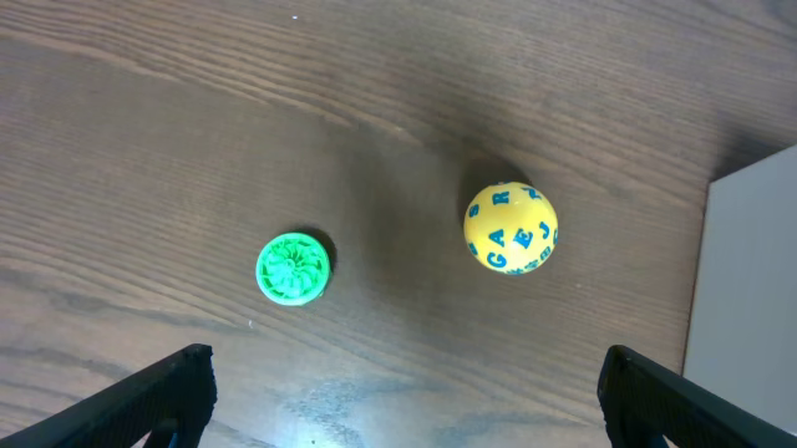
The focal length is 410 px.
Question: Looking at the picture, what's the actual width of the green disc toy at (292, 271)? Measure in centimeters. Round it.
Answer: About 5 centimeters.

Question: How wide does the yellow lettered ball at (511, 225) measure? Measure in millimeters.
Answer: 62 millimeters or so.

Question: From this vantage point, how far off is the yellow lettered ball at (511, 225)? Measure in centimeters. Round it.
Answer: Approximately 26 centimeters.

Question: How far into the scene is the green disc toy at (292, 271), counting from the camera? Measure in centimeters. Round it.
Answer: Depth: 29 centimeters.

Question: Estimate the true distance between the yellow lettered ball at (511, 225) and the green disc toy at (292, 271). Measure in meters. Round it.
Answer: Around 0.15 meters, point to point.

